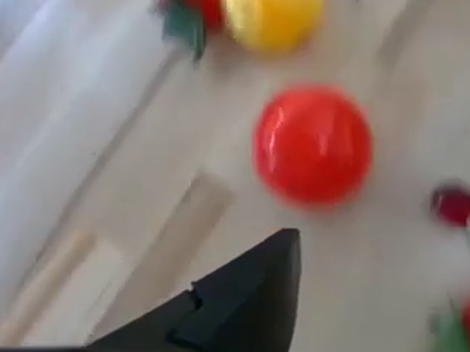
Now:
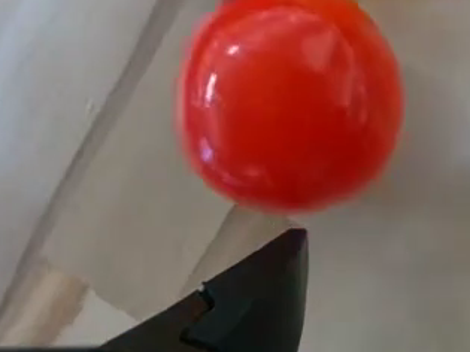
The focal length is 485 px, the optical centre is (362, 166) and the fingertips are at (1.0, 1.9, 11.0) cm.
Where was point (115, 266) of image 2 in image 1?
[120, 221]
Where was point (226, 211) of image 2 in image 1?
[191, 181]
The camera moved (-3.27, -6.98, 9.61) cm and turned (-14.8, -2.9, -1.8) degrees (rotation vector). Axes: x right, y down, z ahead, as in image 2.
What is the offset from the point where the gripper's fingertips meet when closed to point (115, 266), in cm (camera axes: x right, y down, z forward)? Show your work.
In image 1: (120, 221)
Lens distortion: small
With the camera's turn undone = (120, 221) rotated by (14.8, 2.9, 1.8) degrees = (149, 88)
Parallax in y = 88 − 266 = -178 px
Pixels from centre = 88 − 166 = -78 px
Depth = (focal length × move down − pixels from centre × move ahead) ÷ parallax = (485 × (-6.98) − (-78) × 9.61) ÷ (-178) = (-3385.3 − (-749.58)) ÷ (-178) = -2635.72 ÷ (-178) = 14.8 cm
Right of the camera = (x − centre x) × depth ÷ focal length = (115 − 362) × 14.8 ÷ 485 = -7.5 cm
Down from the camera = (y − centre y) × depth ÷ focal length = (266 − 166) × 14.8 ÷ 485 = 3.1 cm
From the fingertips = (right, down, depth) − fingertips = (-7.5, 3.1, 14.8) − (1.0, 1.9, 11.0) = (-8.5, 1.2, 3.8) cm
If I closed now, would that point be between the fingertips? no
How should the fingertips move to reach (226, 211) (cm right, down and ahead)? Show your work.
In image 1: (191, 181)
Lens distortion: small
With the camera's turn undone = (191, 181) rotated by (14.8, 2.9, 1.8) degrees = (216, 49)
Parallax in y = 49 − 211 = -162 px
Pixels from centre = 49 − 166 = -117 px
Depth = (focal length × move down − pixels from centre × move ahead) ÷ parallax = (485 × (-6.98) − (-117) × 9.61) ÷ (-162) = (-3385.3 − (-1124.37)) ÷ (-162) = -2260.93 ÷ (-162) = 14.0 cm
Right of the camera = (x − centre x) × depth ÷ focal length = (226 − 362) × 14.0 ÷ 485 = -3.9 cm
Down from the camera = (y − centre y) × depth ÷ focal length = (211 − 166) × 14.0 ÷ 485 = 1.3 cm
From the fingertips = (right, down, depth) − fingertips = (-3.9, 1.3, 14.0) − (1.0, 1.9, 11.0) = (-4.9, -0.6, 3.0) cm
If I closed now, would that point be between the fingertips? no
